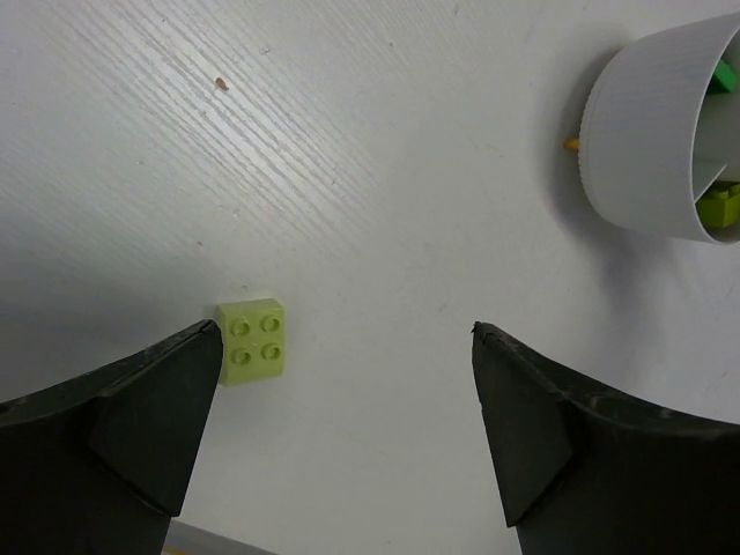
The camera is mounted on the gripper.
Could you estimate how far the dish @ (653, 139) is from the camera? Give it in inches. Tell me briefly. I'd say 11.1 in.
Could you estimate how far the spot at (680, 105) is from the camera? Give it in inches. Tell me briefly. I'd say 10.6 in.
Could you estimate how far the spot at (397, 401) is from the camera? Give it in inches. Tell me briefly. I'd say 12.8 in.
Could you estimate how far the spot at (718, 238) is from the camera? Give it in inches. Tell me briefly. I'd say 12.6 in.
Could you estimate how far the spot at (300, 527) is from the camera? Give it in inches. Tell me briefly. I'd say 12.1 in.
Could you estimate how far the spot at (59, 235) is from the camera? Give it in inches. Tell me briefly. I'd say 8.0 in.
